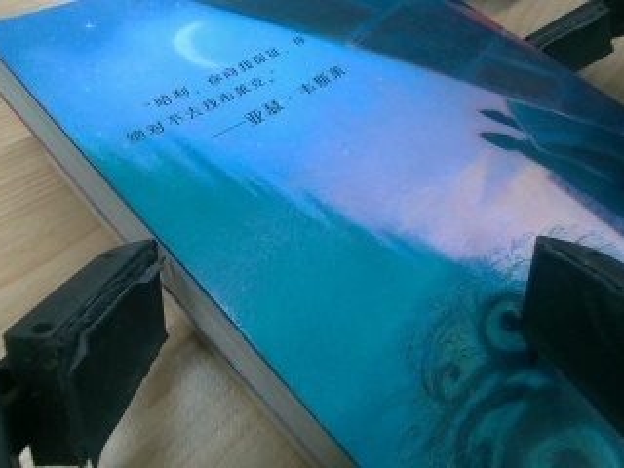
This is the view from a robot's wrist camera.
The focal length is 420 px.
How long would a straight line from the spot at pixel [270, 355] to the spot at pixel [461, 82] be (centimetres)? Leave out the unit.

11.1

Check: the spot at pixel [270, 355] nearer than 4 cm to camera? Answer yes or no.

No

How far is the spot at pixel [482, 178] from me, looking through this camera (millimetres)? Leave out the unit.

113

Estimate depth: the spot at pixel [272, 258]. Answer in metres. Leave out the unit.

0.087

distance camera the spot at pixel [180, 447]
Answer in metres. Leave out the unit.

0.103

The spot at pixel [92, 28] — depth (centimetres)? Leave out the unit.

11.3

